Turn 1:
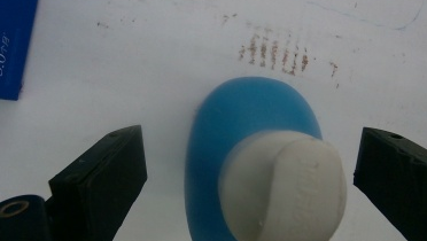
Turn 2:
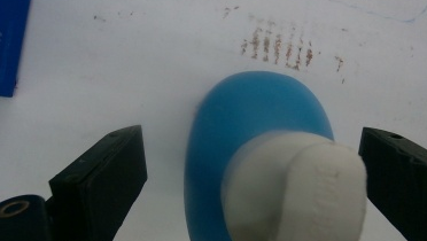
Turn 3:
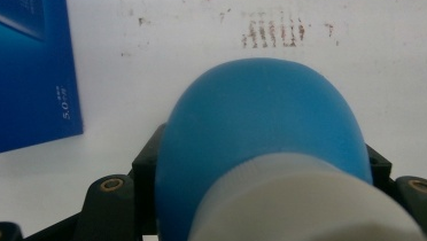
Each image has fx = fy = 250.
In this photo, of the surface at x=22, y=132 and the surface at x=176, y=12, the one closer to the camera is the surface at x=22, y=132.
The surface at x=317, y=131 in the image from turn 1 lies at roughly two hundred fifty-two millimetres from the camera.
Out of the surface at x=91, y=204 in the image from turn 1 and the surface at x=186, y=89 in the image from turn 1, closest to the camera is the surface at x=91, y=204 in the image from turn 1.
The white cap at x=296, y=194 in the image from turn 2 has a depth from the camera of forty-four millimetres.
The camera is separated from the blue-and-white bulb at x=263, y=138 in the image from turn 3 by seventy-seven millimetres.
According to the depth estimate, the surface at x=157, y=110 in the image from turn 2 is two hundred thirty-five millimetres from the camera.
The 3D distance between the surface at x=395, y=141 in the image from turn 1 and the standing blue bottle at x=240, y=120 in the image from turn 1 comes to fifty-one millimetres.
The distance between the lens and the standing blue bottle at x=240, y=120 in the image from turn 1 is seventy-eight millimetres.
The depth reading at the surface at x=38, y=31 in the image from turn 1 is two hundred thirty-two millimetres.
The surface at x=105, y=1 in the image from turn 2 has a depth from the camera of two hundred twenty-eight millimetres.
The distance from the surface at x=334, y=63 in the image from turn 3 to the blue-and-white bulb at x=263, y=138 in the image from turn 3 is two hundred fifty millimetres.
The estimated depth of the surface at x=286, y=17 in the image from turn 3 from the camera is two hundred seventy-eight millimetres.
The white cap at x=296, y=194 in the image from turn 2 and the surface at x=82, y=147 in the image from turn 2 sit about two hundred thirty-one millimetres from each other.
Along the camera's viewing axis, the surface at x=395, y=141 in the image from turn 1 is seventy-eight millimetres out.
